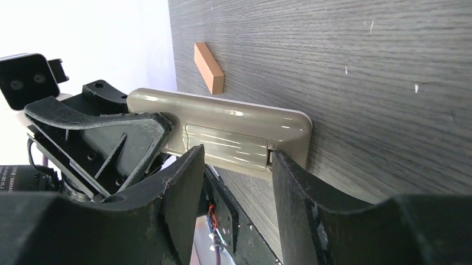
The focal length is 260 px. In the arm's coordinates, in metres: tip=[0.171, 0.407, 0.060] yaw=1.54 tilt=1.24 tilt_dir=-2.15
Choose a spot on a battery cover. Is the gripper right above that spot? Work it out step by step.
Battery cover: at (226, 146)
Where the gripper would land: (253, 151)
Gap right in the image ≈ -0.015 m
Gap up in the image ≈ 0.000 m
Image right, in the arm's axes = (cos(yaw), sin(yaw)) = (cos(1.54), sin(1.54)) = (0.031, 1.000)
Image up, in the arm's axes = (-sin(yaw), cos(yaw)) = (-1.000, 0.031)
Move = gap right × image right + gap up × image up = -0.015 × (0.031, 1.000) + 0.000 × (-1.000, 0.031) = (0.000, -0.015) m
Goal = tip + move = (0.171, 0.407) + (0.000, -0.015) = (0.171, 0.392) m
Distance to move = √(0.000² + (-0.015)²) = 0.015 m
Lined up (within 0.02 m)? 0.015 < 0.02, so yes
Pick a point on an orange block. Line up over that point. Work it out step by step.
Orange block: at (209, 68)
Where the gripper would land: (253, 151)
Gap right in the image ≈ -0.155 m
Gap up in the image ≈ 0.027 m
Image right, in the arm's axes = (cos(yaw), sin(yaw)) = (cos(1.54), sin(1.54)) = (0.031, 1.000)
Image up, in the arm's axes = (-sin(yaw), cos(yaw)) = (-1.000, 0.031)
Move = gap right × image right + gap up × image up = -0.155 × (0.031, 1.000) + 0.027 × (-1.000, 0.031) = (-0.032, -0.154) m
Goal = tip + move = (0.171, 0.407) + (-0.032, -0.154) = (0.139, 0.253) m
Distance to move = √((-0.032)² + (-0.154)²) = 0.157 m
Lined up before moving (within 0.02 m)? 0.157 ≥ 0.02, so no
